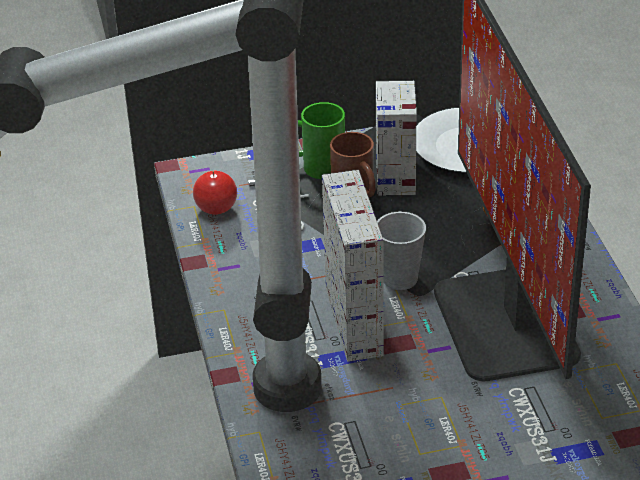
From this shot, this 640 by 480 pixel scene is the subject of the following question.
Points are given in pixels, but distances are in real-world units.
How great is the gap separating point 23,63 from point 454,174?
92.8 cm

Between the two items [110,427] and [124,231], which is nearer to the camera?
[110,427]

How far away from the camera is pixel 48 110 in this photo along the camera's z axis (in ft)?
13.516

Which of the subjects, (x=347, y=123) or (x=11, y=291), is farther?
(x=11, y=291)

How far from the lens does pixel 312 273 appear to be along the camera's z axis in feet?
7.987

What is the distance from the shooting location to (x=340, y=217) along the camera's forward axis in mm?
2189

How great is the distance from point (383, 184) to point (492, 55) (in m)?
0.456

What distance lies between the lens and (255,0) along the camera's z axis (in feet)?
5.967

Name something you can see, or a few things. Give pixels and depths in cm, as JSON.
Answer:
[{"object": "cup", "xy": [401, 248], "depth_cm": 233.3}, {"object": "box", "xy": [396, 137], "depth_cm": 250.6}]

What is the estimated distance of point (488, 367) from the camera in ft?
7.381

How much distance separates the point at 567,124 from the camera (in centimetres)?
400.7

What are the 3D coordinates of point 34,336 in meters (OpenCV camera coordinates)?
(-0.621, 0.210, 3.449)

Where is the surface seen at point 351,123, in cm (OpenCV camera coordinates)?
(6.2, -22.9, 312.2)

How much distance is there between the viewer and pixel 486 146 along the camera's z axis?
2266 millimetres

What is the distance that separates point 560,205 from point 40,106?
0.644 metres

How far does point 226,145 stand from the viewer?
3.084 meters

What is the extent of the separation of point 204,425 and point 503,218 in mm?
1181

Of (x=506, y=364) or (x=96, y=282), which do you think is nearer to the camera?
(x=506, y=364)
